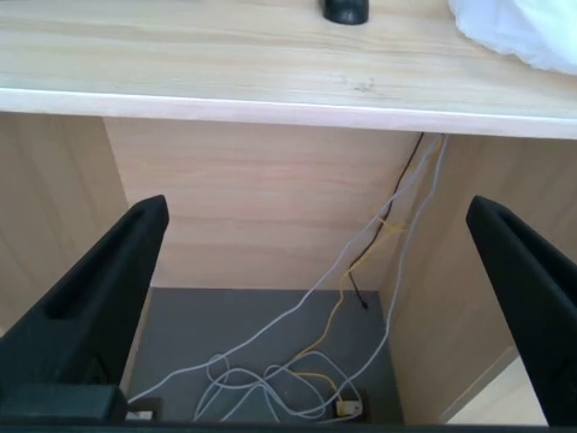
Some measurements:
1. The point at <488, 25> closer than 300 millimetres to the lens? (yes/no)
No
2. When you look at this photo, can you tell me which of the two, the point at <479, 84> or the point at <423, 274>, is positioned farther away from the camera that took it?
The point at <423, 274>
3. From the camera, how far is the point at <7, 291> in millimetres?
587 millimetres
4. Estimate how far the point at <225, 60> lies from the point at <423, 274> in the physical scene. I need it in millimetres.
828 millimetres
